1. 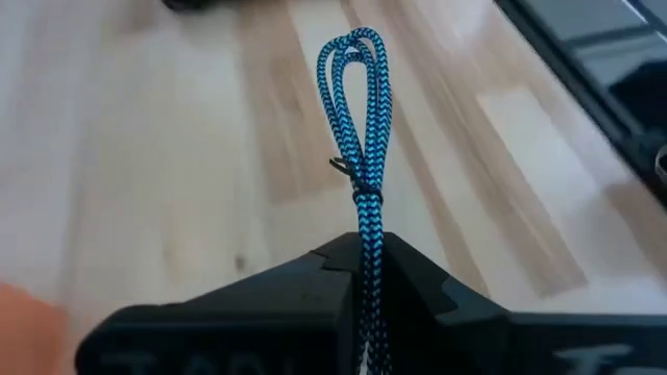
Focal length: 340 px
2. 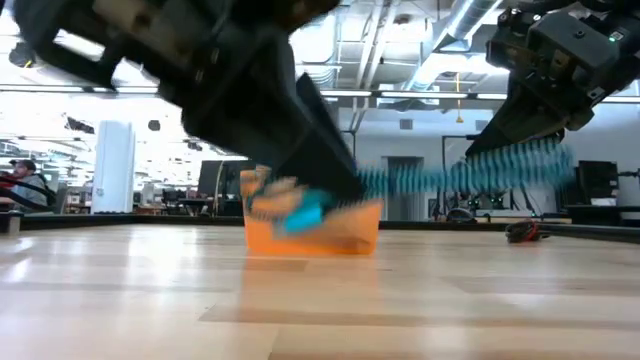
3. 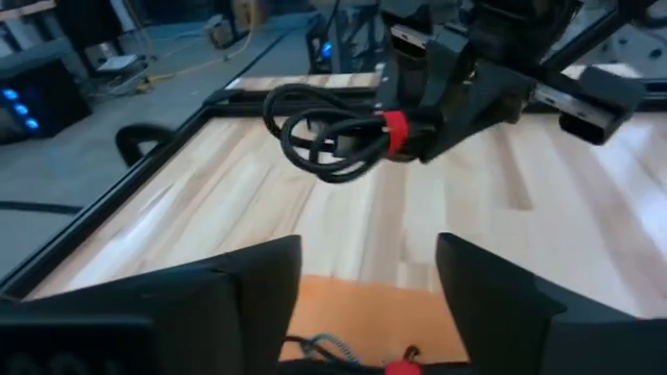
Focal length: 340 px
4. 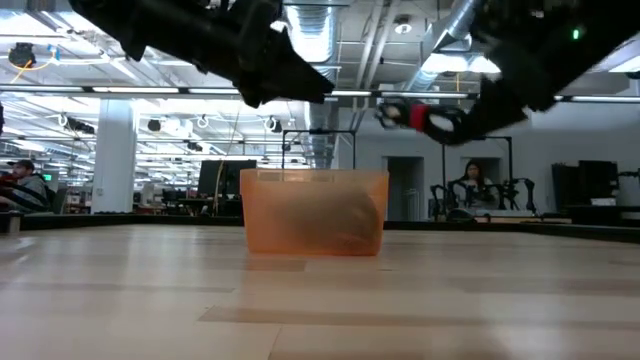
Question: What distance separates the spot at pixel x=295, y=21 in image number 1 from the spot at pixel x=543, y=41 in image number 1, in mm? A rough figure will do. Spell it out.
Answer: one hundred sixty-six millimetres

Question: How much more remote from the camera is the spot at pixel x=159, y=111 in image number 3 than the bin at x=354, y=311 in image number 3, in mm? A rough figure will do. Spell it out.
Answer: two thousand six hundred sixty-six millimetres

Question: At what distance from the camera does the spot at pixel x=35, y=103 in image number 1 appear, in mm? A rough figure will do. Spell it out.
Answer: two hundred one millimetres

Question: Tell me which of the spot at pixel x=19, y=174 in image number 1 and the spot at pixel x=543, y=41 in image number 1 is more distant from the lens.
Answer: the spot at pixel x=543, y=41 in image number 1

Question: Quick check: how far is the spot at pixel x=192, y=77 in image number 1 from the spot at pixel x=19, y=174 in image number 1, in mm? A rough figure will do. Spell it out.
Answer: one hundred five millimetres

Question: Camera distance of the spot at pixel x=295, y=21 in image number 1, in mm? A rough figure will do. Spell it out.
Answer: two hundred thirty-three millimetres

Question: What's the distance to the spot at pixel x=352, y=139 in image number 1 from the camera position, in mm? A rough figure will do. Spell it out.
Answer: one hundred fourteen millimetres

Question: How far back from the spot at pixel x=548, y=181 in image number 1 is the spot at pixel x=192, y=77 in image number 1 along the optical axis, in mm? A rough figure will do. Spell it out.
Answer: forty millimetres

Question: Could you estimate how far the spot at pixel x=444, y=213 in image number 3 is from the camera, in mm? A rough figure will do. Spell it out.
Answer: three hundred fifty-nine millimetres

